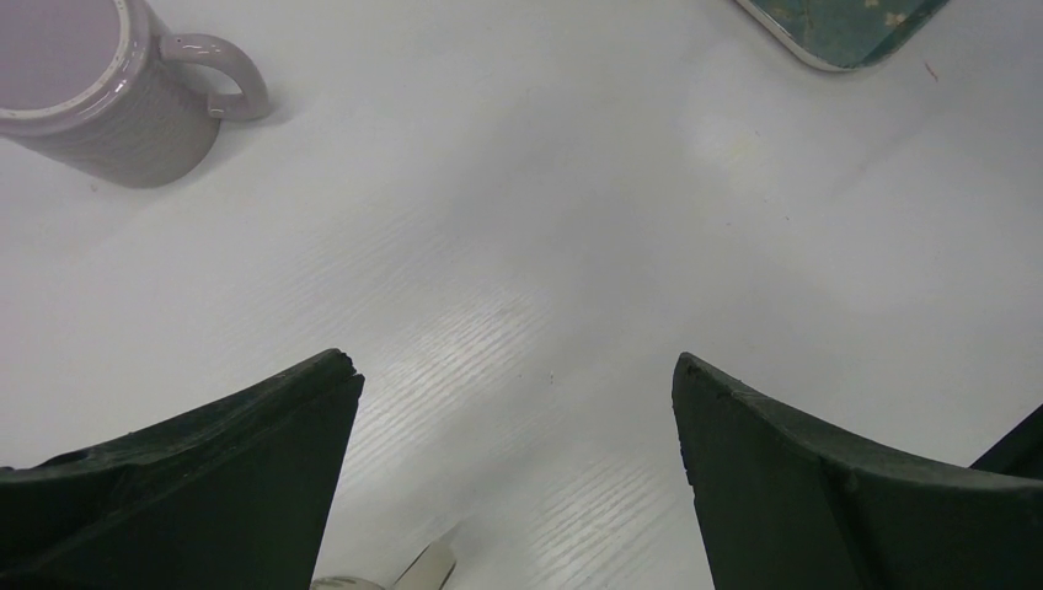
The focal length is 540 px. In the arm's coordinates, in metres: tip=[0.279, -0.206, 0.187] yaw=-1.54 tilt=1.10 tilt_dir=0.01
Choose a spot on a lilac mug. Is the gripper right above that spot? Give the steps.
Lilac mug: pixel (87, 87)
Spot straight below the gripper: (513, 389)
Error right in the image ≈ -0.207 m
Error up in the image ≈ 0.138 m
Image right, in the arm's axes = (cos(yaw), sin(yaw)) = (cos(-1.54), sin(-1.54)) = (0.031, -1.000)
Image up, in the arm's axes = (-sin(yaw), cos(yaw)) = (1.000, 0.031)
Move = error right * image right + error up * image up = -0.207 * (0.031, -1.000) + 0.138 * (1.000, 0.031) = (0.132, 0.211) m
Goal = tip + move = (0.279, -0.206) + (0.132, 0.211) = (0.411, 0.005) m
Distance to move = sqrt(0.132^2 + 0.211^2) = 0.249 m
Lined up (within 0.02 m)? 0.249 >= 0.02, so no
